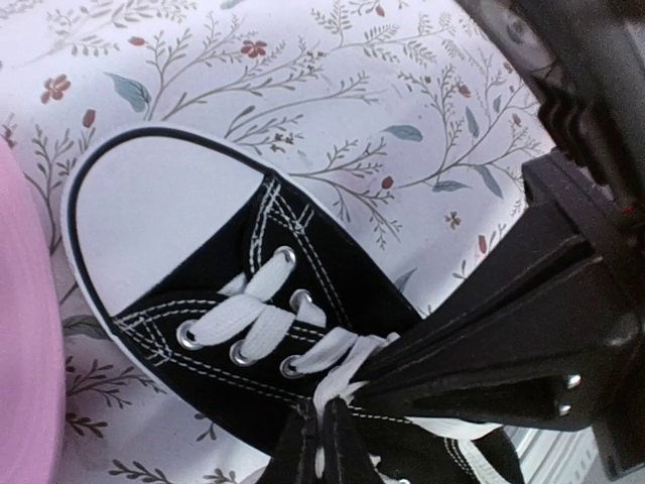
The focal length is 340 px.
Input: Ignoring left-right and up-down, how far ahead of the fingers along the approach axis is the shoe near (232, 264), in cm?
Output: ~2.7 cm
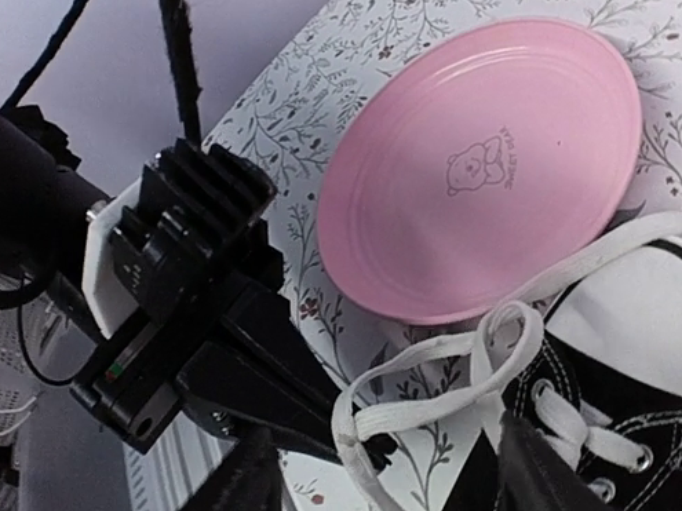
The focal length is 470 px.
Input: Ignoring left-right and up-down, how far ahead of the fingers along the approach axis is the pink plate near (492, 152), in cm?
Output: ~18.4 cm
